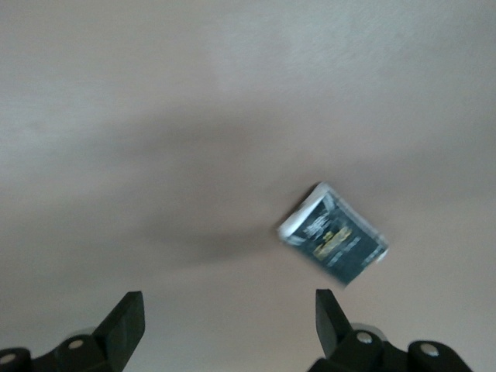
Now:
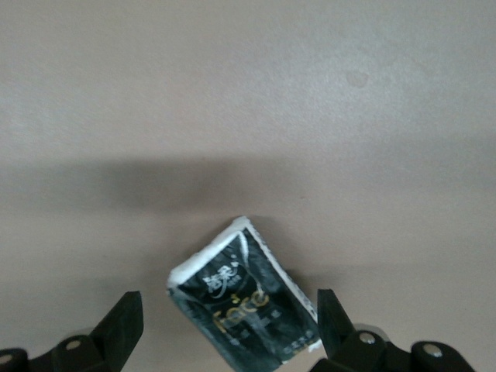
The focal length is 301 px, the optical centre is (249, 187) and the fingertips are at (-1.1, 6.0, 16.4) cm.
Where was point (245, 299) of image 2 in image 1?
[336, 234]
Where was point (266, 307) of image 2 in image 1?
[351, 236]
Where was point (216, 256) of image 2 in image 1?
[313, 211]
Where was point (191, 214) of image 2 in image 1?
[284, 189]
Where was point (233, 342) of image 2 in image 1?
[332, 260]
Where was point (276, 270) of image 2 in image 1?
[352, 213]
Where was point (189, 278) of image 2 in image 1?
[297, 228]
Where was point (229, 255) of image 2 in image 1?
[321, 209]
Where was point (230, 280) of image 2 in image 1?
[325, 224]
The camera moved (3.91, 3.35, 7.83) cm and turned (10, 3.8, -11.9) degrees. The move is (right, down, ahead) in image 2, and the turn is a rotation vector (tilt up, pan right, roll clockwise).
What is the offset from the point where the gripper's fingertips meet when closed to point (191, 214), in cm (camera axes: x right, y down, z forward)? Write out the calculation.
In image 1: (284, 189)
Lens distortion: small
Corrected for the turn = (284, 189) rotated by (-10, -3.8, 11.9) degrees = (258, 247)
Parallax in x = 258 − 191 = 67 px
Pixels from centre = 258 − 249 = 9 px
Depth = (focal length × move right − pixels from centre × move ahead) ÷ parallax = (301 × 3.91 − 9 × 7.83) ÷ 67 = (1176.91 − 70.47) ÷ 67 = 1106.44 ÷ 67 = 16.5 cm
Right of the camera = (x − centre x) × depth ÷ focal length = (191 − 249) × 16.5 ÷ 301 = -3.2 cm
Down from the camera = (y − centre y) × depth ÷ focal length = (214 − 187) × 16.5 ÷ 301 = 1.5 cm
From the fingertips = (right, down, depth) − fingertips = (-3.2, 1.5, 16.5) − (-1.1, 6.0, 16.4) = (-2.1, -4.5, 0.1) cm
Would the fingertips close on that exact spot? no
